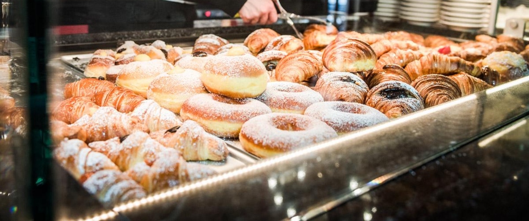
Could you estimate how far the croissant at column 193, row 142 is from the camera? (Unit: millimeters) That's 773 mm.
